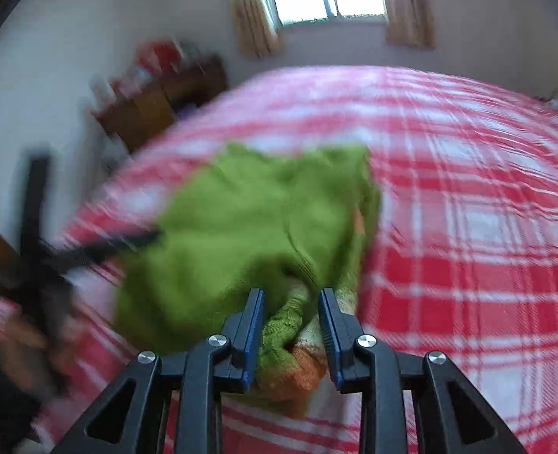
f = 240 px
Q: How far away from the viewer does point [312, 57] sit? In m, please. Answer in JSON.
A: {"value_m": 1.63}
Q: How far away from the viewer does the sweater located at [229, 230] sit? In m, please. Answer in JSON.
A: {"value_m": 0.18}
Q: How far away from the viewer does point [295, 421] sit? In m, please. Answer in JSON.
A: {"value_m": 0.10}
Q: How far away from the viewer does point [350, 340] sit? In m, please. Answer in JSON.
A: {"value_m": 0.08}
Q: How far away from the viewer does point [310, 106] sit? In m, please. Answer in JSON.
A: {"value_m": 0.49}
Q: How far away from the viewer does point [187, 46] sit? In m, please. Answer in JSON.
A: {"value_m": 1.74}
